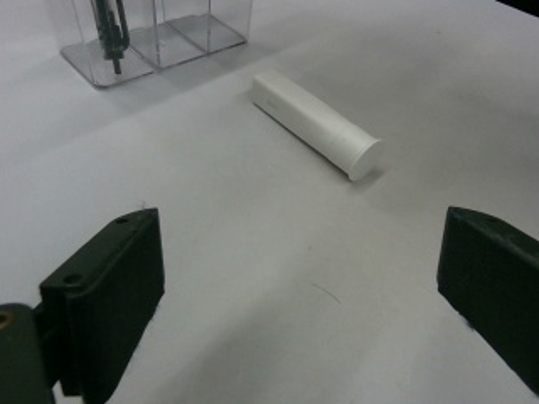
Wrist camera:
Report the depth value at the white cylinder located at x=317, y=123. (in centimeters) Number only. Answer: 20.4
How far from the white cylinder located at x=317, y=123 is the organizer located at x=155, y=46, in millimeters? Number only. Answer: 118
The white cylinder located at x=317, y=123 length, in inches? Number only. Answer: 3.7
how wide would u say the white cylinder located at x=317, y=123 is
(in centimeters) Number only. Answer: 2.5
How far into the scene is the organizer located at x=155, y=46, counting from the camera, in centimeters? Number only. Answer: 23.3
